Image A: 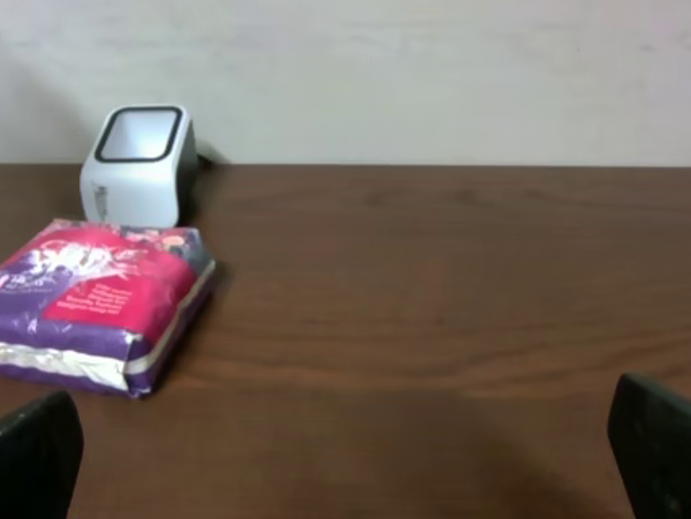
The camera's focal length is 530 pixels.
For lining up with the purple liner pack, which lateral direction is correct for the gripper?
Left.
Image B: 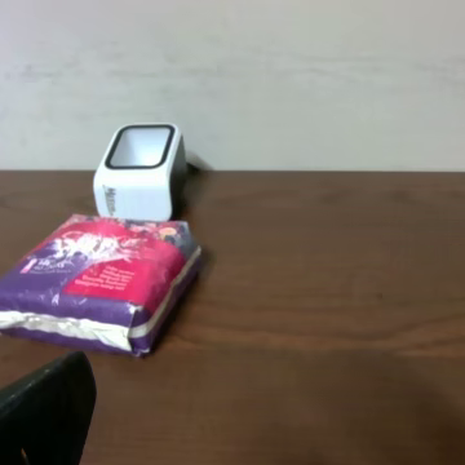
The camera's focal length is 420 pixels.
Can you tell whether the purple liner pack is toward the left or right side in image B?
Left.
